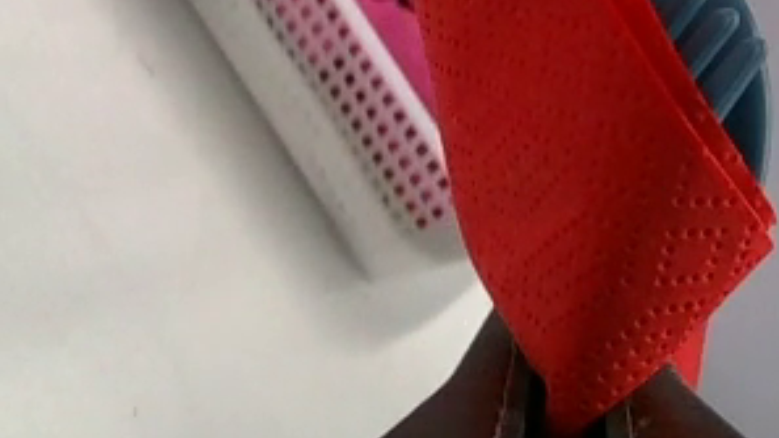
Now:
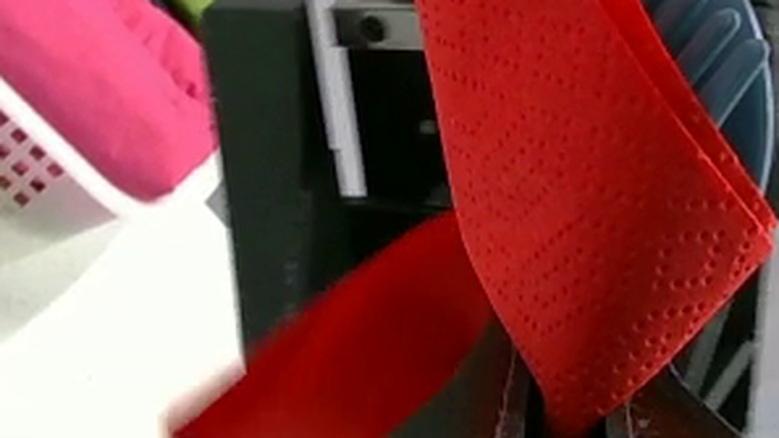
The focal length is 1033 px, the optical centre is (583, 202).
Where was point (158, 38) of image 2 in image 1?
hidden
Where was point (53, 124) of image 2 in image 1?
hidden
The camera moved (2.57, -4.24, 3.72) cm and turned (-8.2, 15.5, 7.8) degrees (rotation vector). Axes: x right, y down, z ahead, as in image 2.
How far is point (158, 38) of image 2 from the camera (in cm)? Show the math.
In image 1: hidden, so can't triangulate
Depth by eye ≈ 57.1 cm
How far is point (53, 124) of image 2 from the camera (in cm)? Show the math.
In image 1: hidden, so can't triangulate
Depth by eye ≈ 45.6 cm
